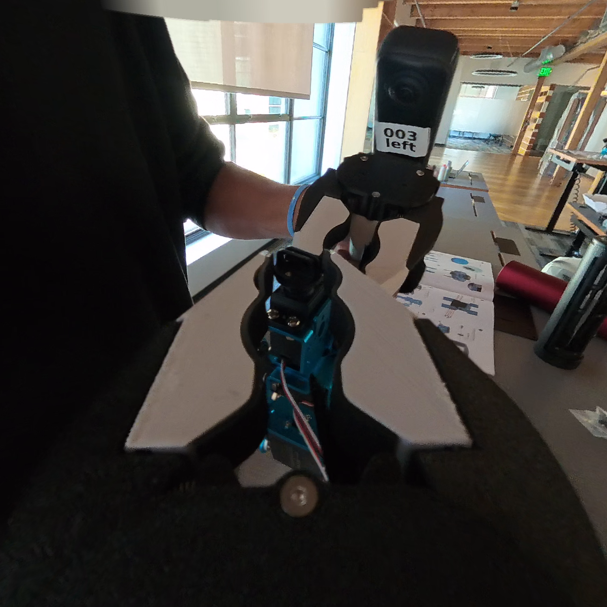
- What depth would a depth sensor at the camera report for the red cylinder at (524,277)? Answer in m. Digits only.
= 0.599
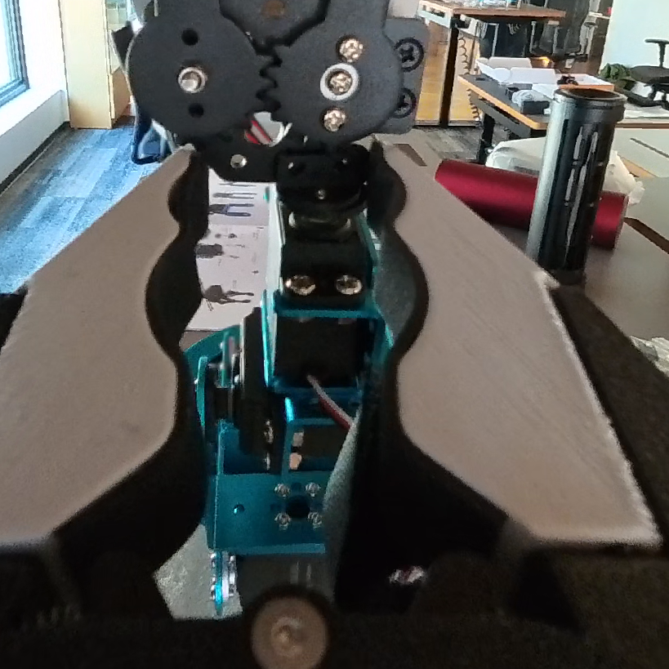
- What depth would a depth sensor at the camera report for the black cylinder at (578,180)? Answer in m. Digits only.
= 0.546
